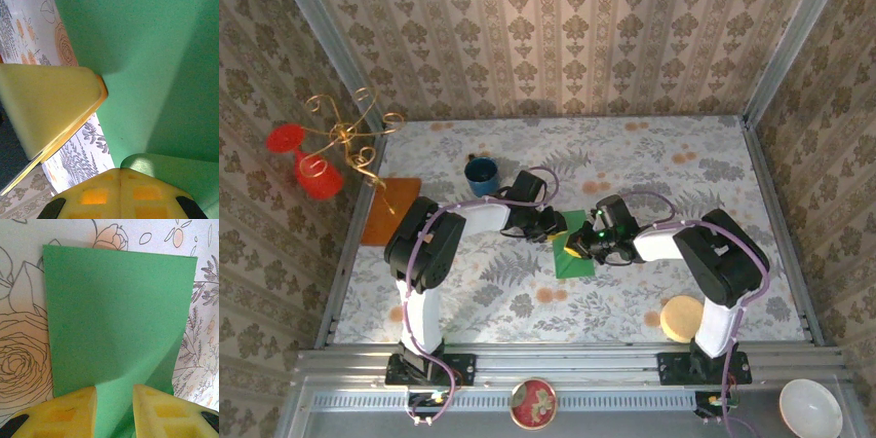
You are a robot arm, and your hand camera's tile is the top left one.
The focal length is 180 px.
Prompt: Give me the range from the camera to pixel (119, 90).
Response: Close to 9.2 cm.

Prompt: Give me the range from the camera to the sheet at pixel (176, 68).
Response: Close to 6.1 cm.

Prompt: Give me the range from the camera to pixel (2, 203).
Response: Close to 60.8 cm.

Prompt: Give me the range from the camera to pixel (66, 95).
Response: Close to 7.0 cm.

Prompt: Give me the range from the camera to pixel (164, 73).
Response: Close to 6.6 cm.

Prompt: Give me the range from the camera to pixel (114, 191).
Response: Close to 6.8 cm.

